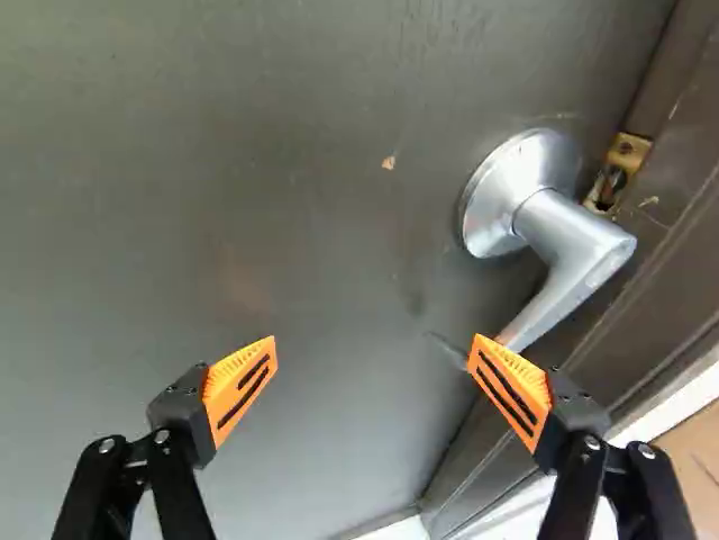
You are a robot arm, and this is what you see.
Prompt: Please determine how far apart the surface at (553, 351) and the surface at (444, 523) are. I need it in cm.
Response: Somewhere around 65.7 centimetres.

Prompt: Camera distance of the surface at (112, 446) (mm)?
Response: 99 millimetres or so.

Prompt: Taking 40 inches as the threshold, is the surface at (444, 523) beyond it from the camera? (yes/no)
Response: no

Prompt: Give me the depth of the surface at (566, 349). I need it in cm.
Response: I'd estimate 23.6 centimetres.

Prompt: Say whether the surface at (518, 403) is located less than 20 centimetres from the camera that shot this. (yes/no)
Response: yes

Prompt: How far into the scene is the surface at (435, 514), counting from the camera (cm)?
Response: Roughly 68.7 centimetres from the viewpoint.

